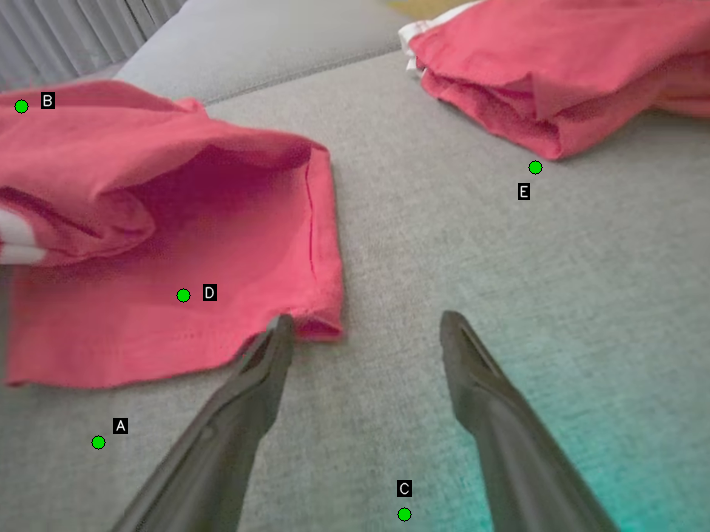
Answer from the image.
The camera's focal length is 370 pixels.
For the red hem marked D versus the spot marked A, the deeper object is the red hem marked D.
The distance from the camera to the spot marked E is 15 centimetres.
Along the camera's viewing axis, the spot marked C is 8 centimetres out.
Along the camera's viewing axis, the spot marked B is 16 centimetres out.
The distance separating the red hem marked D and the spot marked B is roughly 12 centimetres.
